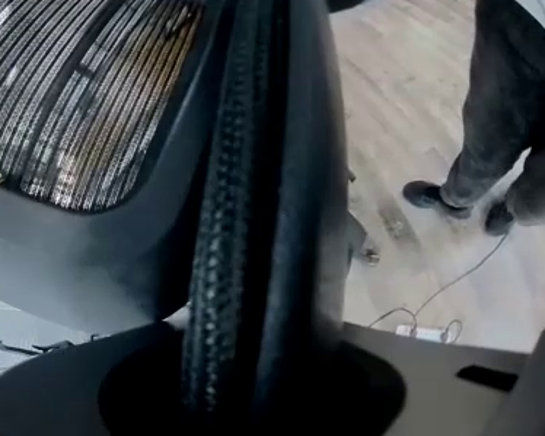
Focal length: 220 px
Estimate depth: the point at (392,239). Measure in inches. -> About 35.9 inches
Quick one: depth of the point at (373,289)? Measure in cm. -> About 90.7 centimetres
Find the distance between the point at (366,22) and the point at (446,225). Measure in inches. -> About 53.9 inches
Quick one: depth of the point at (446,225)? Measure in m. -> About 0.821 metres
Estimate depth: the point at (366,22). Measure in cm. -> About 113.1 centimetres
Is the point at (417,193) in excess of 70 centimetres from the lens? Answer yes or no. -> Yes
